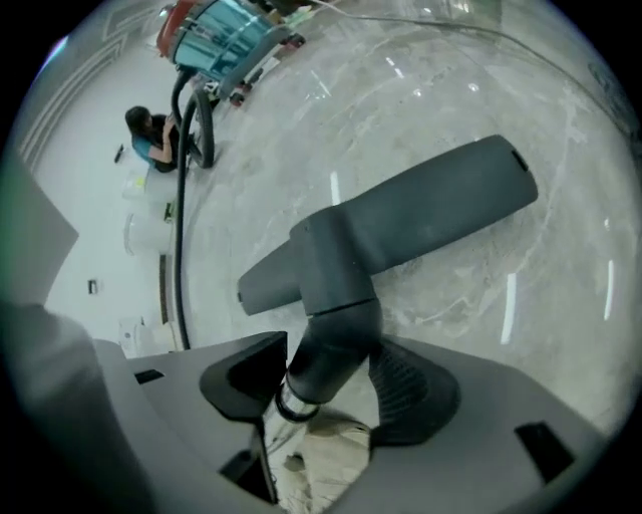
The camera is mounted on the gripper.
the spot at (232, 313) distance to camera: 0.238 m
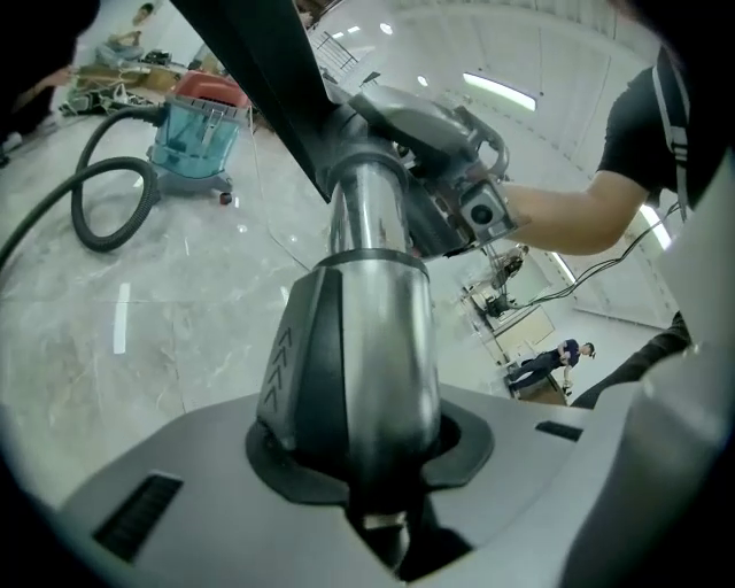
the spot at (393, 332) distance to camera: 0.062 m
